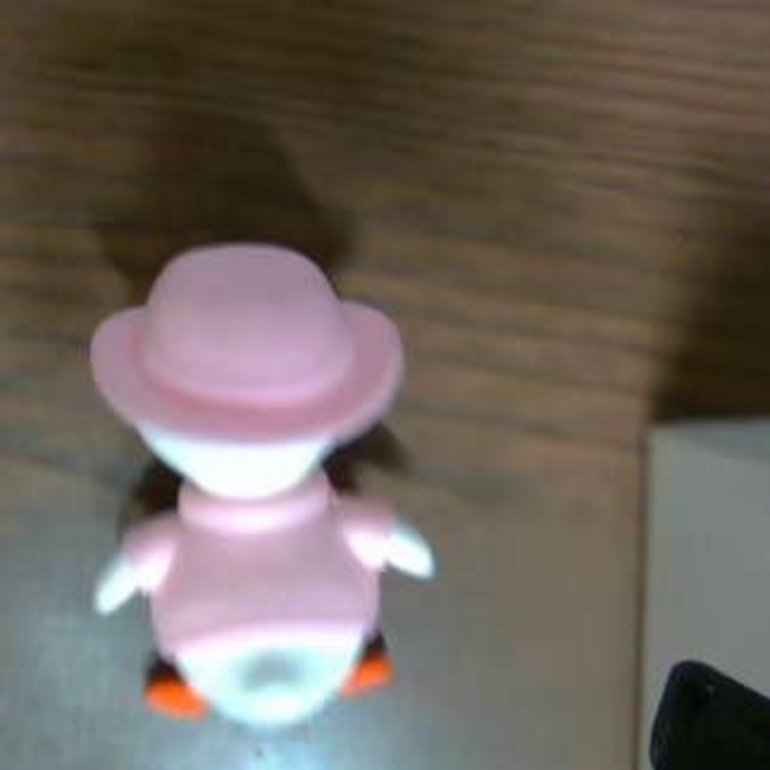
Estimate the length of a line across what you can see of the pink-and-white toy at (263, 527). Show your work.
Real size ≈ 10.4 cm
Edge pixels: (258, 245), (267, 724)
Size in pixels = sqrt((267 - 258)^2 + (724 - 245)^2) = 479 px
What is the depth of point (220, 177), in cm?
19.3
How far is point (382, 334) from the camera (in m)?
0.168
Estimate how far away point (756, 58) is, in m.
0.203
